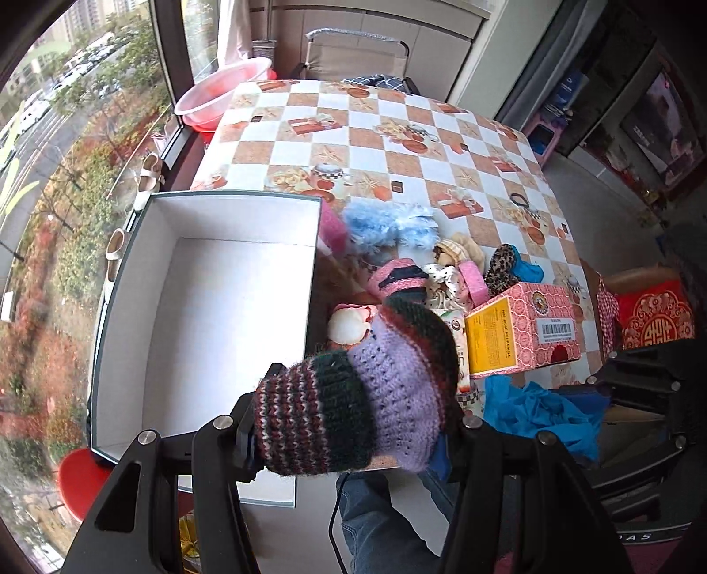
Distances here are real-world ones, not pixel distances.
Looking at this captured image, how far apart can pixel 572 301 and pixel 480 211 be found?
0.26 meters

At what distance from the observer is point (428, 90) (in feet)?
3.89

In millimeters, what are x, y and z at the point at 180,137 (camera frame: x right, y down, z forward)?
(-725, -716, 863)

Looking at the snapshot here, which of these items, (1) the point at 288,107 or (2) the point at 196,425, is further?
(1) the point at 288,107

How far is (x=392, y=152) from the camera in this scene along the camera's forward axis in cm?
44.0

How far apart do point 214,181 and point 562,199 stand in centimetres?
211.4

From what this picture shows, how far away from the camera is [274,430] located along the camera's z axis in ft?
0.23

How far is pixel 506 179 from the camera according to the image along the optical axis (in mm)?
476

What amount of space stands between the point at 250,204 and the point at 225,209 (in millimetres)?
36

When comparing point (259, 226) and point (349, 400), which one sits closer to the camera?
point (349, 400)

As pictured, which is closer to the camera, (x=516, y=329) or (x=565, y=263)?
(x=516, y=329)

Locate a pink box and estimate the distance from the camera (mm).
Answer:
(526, 331), 194 mm

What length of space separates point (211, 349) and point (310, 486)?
68.1cm

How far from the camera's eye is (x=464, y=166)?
0.46 metres

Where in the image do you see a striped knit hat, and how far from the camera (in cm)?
[358, 389], 7.9 cm

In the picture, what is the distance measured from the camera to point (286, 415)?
73 millimetres

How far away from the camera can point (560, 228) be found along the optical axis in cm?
46.2

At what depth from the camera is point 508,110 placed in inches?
42.09

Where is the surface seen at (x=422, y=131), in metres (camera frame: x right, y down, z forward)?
(0.161, -0.363, 0.482)

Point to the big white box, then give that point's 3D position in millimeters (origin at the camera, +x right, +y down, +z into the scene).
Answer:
[212, 309], at (-162, 10, 301)
